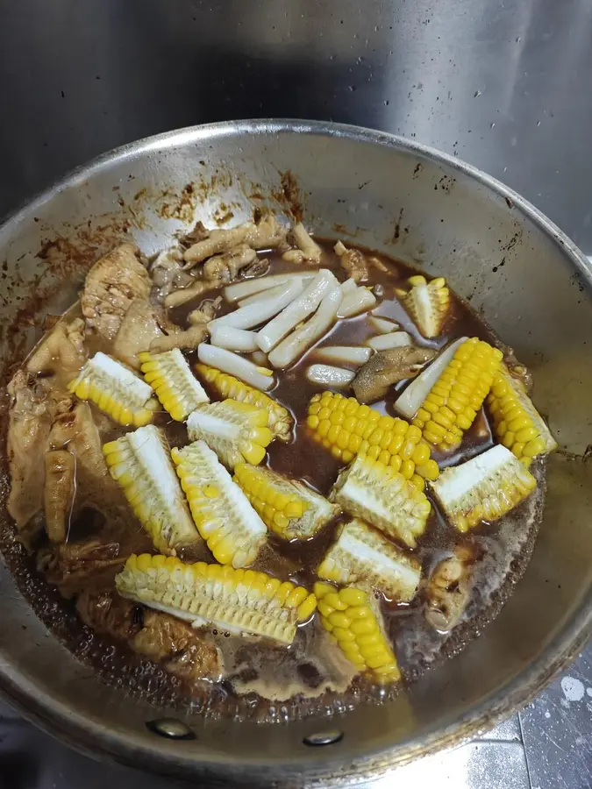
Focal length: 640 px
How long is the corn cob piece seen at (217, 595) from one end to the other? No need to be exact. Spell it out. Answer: nine centimetres
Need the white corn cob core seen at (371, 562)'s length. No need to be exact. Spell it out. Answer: four centimetres
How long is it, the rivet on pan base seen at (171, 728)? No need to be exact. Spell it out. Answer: two centimetres
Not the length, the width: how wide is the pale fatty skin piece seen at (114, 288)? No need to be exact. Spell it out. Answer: four centimetres
